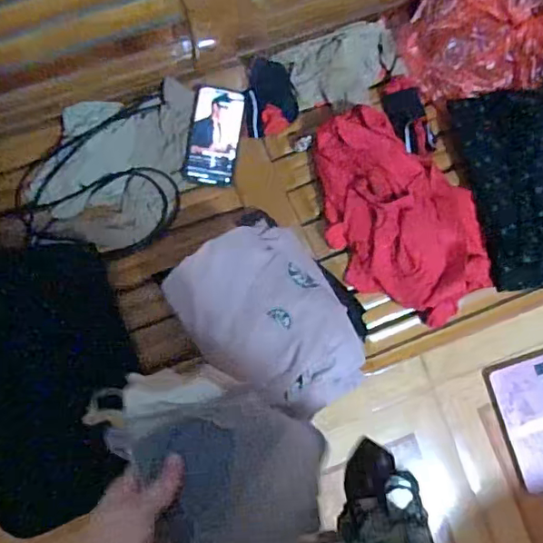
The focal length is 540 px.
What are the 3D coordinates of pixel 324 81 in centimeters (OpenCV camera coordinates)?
(8.4, -30.0, 84.8)

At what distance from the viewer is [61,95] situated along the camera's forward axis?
2.531 feet

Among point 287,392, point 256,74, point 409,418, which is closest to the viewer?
point 287,392

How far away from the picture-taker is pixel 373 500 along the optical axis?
0.594 meters

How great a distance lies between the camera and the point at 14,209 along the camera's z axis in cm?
77.1

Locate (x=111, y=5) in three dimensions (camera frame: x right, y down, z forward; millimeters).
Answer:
(-224, -372, 752)

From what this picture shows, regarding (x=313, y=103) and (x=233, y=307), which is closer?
(x=233, y=307)

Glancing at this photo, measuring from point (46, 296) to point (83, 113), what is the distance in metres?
0.274

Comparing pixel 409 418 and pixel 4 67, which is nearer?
pixel 4 67

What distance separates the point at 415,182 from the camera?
777 mm

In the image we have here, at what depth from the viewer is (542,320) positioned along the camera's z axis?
110.6cm

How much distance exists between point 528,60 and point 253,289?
0.569 metres

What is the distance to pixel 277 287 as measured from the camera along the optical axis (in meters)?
0.689

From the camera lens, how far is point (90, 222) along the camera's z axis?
2.589 ft

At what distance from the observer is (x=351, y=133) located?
79.8cm

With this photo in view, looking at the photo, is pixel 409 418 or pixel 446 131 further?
pixel 409 418

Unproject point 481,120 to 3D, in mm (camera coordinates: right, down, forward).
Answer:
(322, -232, 824)

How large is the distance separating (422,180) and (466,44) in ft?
0.790

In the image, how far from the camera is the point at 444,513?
40.90 inches

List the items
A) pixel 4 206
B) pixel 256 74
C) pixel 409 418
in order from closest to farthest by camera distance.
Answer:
pixel 4 206 → pixel 256 74 → pixel 409 418

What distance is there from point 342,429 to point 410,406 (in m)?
0.147

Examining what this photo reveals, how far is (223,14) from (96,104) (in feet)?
0.763

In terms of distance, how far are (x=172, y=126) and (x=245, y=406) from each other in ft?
1.547
